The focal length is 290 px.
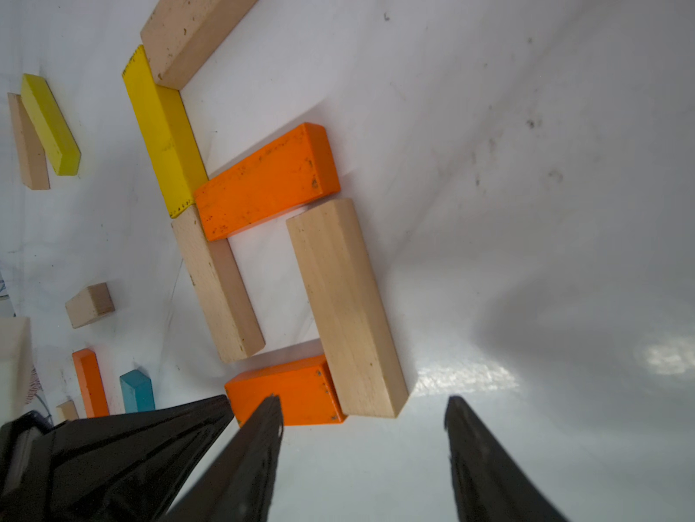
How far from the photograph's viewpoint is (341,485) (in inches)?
6.84

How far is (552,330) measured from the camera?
9.8 centimetres

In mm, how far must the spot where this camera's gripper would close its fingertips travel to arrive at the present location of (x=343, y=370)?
37

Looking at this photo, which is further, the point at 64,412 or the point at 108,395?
the point at 64,412

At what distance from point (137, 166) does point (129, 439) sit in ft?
0.558

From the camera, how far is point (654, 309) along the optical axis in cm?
8.2

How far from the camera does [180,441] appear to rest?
183 millimetres

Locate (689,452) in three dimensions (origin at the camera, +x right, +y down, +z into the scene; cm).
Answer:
(10.4, 5.4, 8.5)

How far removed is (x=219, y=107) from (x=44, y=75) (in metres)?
0.258

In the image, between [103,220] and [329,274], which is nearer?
[329,274]

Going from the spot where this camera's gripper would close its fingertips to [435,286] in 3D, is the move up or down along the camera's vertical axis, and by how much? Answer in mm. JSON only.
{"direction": "up", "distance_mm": 38}

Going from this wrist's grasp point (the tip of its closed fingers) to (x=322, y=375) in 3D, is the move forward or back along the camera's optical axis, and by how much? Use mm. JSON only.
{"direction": "forward", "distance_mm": 45}

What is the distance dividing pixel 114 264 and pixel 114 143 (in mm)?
105

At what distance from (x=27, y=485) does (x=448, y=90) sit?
23.2 centimetres

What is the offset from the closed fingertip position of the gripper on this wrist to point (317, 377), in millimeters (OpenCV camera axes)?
(-19, 5, 47)

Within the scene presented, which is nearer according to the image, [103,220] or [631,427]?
[631,427]

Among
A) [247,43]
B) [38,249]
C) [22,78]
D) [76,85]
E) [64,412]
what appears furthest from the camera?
[64,412]

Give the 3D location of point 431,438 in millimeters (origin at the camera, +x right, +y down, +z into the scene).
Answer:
(39, 74, 133)

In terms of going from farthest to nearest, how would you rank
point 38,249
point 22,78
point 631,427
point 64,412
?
point 64,412
point 38,249
point 22,78
point 631,427

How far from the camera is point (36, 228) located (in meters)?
0.392

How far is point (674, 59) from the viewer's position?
69 mm

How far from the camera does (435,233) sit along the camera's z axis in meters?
0.112

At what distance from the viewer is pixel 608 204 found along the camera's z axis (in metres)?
0.083

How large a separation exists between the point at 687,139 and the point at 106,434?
0.837 feet

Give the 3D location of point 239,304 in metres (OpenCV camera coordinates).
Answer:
(-0.063, 0.023, 0.177)

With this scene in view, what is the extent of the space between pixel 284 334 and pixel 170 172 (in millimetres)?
111

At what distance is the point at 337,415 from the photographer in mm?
143
